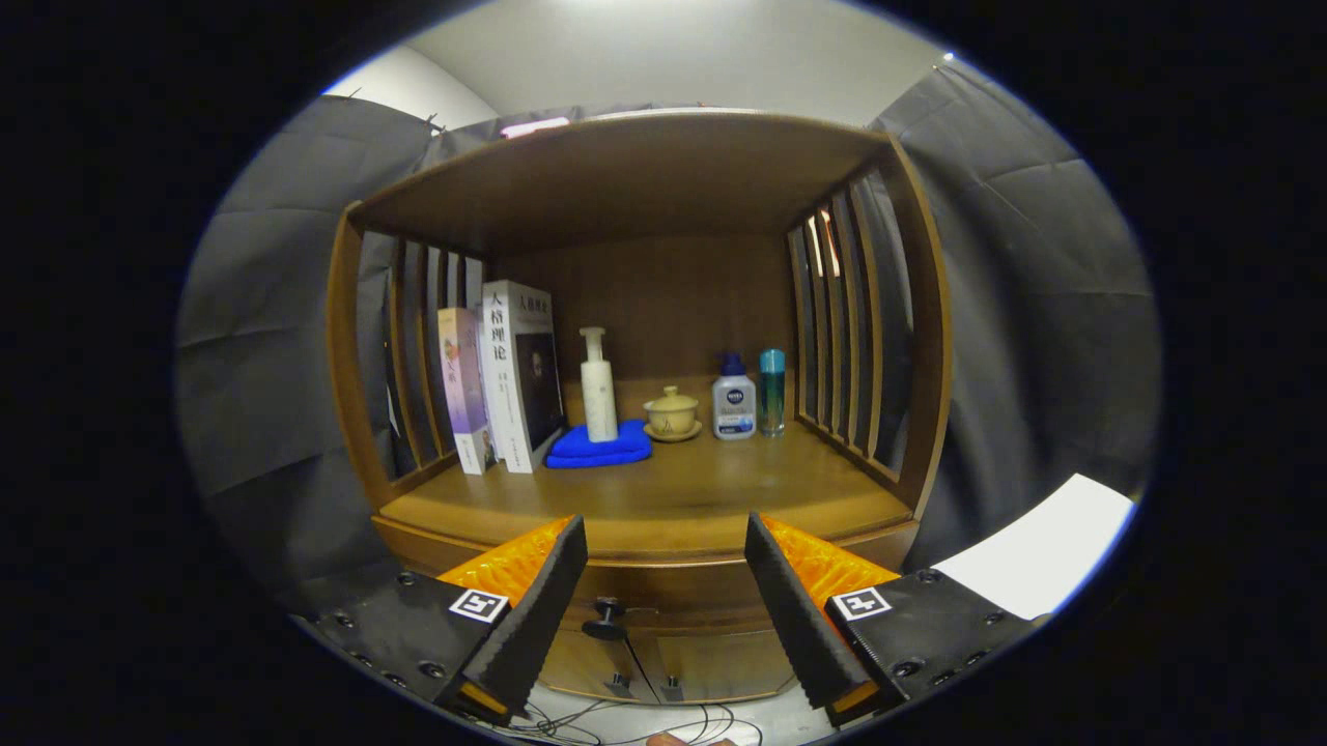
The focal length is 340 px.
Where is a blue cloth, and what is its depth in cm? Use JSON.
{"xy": [573, 454], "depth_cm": 40.7}
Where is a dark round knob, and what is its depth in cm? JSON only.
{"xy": [601, 628], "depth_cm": 19.4}
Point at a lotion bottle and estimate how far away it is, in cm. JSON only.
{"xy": [596, 371], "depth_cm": 45.7}
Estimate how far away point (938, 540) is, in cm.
75.8
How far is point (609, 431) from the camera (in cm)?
46.4
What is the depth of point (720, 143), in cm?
22.2
